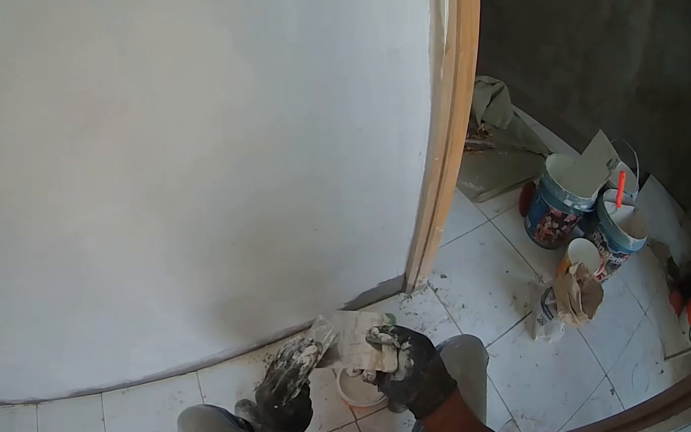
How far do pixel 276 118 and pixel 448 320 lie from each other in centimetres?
99.0

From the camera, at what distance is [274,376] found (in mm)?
373

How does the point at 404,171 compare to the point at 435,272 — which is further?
the point at 435,272

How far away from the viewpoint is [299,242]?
29.80 inches

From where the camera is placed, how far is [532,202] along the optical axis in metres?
1.326

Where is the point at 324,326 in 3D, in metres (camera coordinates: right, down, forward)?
(-0.026, 0.150, 0.406)

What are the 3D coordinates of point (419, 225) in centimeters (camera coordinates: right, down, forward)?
(22.8, 2.9, 93.8)

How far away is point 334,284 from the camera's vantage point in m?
0.997

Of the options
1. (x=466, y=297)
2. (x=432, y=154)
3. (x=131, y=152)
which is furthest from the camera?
(x=466, y=297)

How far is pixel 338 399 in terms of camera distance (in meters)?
0.941

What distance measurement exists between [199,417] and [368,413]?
2.047 ft

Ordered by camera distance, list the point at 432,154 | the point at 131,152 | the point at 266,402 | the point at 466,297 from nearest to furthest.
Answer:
the point at 266,402
the point at 131,152
the point at 432,154
the point at 466,297

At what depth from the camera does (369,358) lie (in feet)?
1.222

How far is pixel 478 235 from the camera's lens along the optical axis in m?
1.362

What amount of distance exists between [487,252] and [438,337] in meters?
0.473

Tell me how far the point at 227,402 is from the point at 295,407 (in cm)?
79.1

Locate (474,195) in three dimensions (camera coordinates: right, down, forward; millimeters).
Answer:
(673, -104, 1522)

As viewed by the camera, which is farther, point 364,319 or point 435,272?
point 435,272

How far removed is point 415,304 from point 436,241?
32.4 centimetres

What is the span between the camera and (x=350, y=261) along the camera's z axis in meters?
0.925

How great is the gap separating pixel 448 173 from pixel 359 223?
27.1cm

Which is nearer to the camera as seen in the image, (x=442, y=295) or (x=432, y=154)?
(x=432, y=154)

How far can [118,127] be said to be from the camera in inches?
13.84
